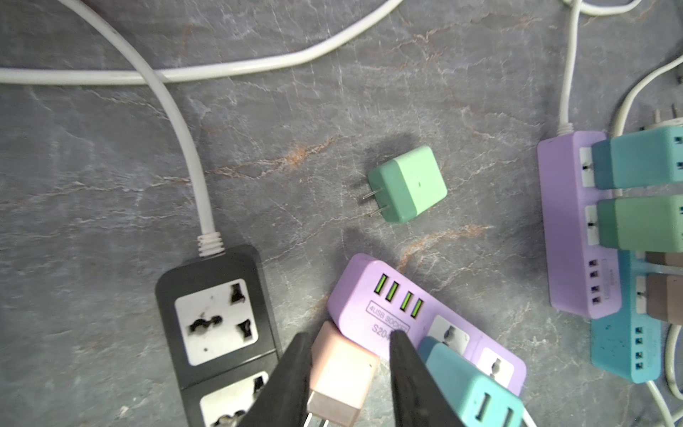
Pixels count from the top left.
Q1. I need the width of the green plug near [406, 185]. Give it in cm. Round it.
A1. 5 cm

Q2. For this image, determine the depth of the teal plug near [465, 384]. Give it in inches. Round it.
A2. 5 in

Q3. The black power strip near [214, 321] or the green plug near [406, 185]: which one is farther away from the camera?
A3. The green plug

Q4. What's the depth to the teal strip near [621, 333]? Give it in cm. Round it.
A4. 23 cm

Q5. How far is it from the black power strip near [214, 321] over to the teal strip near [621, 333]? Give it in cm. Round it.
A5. 36 cm

